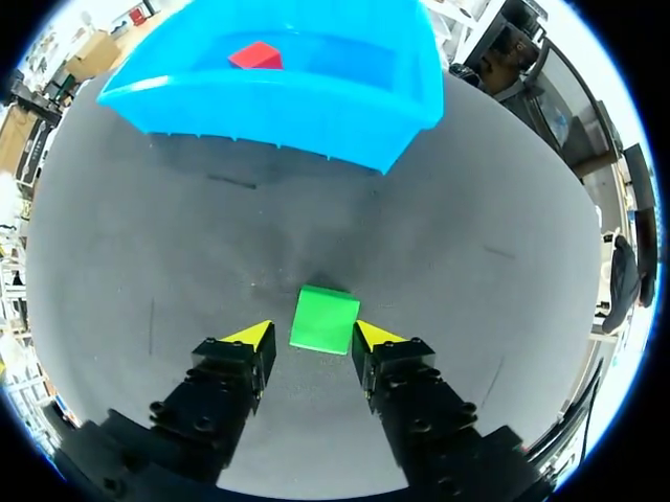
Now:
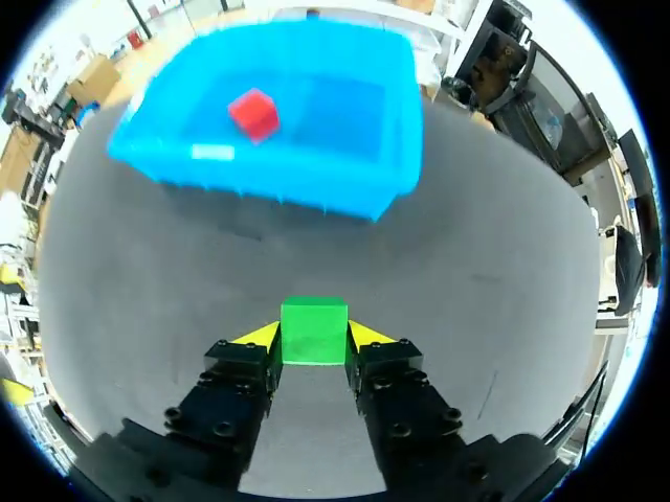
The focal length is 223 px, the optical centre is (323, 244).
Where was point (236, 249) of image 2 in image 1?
[227, 199]
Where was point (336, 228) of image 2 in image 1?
[341, 178]
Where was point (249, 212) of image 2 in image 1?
[245, 160]
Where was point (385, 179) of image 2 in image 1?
[405, 109]
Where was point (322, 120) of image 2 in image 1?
[330, 73]
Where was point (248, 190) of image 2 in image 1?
[243, 138]
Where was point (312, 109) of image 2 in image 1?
[319, 62]
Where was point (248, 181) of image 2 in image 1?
[246, 121]
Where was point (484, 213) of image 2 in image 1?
[497, 182]
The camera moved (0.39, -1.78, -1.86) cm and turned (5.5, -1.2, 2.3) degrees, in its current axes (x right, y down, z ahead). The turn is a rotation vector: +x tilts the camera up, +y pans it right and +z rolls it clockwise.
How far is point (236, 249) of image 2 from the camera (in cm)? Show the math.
Match in image 1: (227, 199)
Lens distortion: too large to triangulate
Depth by eye ≈ 15.9 cm
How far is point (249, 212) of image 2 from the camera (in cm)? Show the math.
Match in image 1: (245, 160)
Lens distortion: too large to triangulate
Depth by eye ≈ 16.4 cm
